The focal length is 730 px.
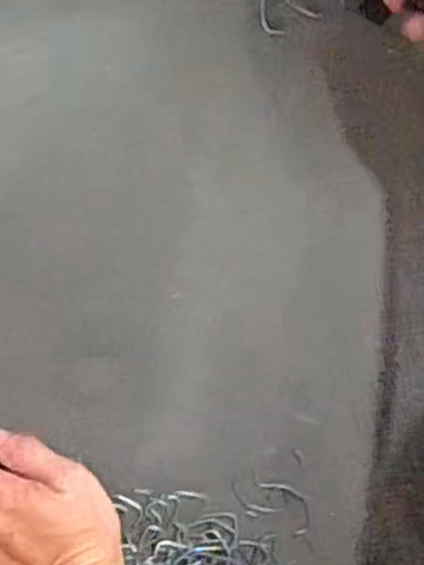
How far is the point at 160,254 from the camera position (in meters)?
0.468

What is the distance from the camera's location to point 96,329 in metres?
0.471

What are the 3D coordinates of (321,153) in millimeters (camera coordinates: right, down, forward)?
(69, -82, 454)

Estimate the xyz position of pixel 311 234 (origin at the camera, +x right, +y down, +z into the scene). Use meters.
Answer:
(0.064, -0.031, 0.461)

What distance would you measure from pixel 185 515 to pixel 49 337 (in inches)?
5.42

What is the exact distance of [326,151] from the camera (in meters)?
0.454

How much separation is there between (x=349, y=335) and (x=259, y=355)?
0.059m

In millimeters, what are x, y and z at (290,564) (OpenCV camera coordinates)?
(51, 177, 464)

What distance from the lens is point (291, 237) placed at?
462 millimetres

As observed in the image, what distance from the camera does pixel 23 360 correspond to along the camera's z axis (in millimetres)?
467

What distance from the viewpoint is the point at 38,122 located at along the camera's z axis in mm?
462

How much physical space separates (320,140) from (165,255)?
0.121 meters

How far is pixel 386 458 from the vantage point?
45.6 centimetres

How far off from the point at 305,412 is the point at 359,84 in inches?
8.23

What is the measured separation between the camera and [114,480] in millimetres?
464

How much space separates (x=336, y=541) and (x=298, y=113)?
0.271m

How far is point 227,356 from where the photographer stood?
0.468 m

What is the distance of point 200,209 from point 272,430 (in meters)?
0.146
